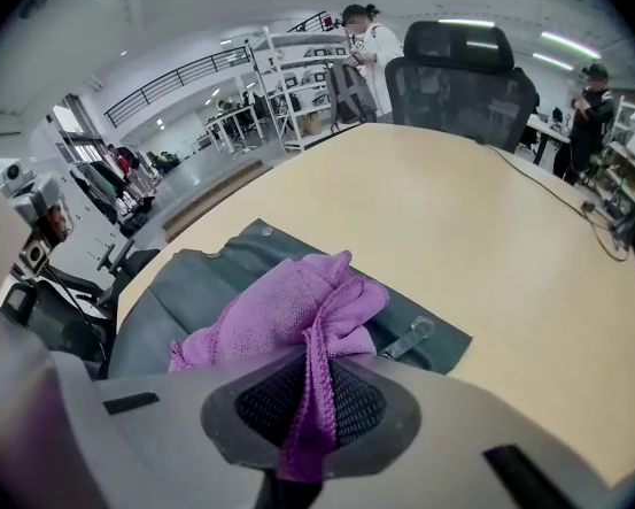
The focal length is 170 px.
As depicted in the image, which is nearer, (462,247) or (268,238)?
(462,247)

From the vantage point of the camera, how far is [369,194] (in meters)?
0.283

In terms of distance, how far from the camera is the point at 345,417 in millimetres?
73

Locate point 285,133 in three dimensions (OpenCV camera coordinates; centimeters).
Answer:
(-57.8, -220.0, 282.3)

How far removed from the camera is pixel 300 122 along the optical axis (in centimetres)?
266.7

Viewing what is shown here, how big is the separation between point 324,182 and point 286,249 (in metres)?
0.195

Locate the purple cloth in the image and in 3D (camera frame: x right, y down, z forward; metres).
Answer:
[288,308], at (-0.019, 0.035, 0.108)

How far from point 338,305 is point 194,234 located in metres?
0.376

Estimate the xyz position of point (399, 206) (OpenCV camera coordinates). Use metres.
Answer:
(0.124, -0.075, 0.249)

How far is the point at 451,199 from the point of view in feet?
0.776

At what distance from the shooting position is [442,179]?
27.4cm

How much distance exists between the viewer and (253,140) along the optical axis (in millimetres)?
3415

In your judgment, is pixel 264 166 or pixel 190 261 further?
pixel 264 166

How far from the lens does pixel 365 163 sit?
1.192 feet

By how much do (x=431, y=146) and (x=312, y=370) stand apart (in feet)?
1.819

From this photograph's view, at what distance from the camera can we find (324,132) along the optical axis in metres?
2.836

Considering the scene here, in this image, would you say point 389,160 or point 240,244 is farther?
point 389,160

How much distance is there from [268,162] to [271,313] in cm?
321.8
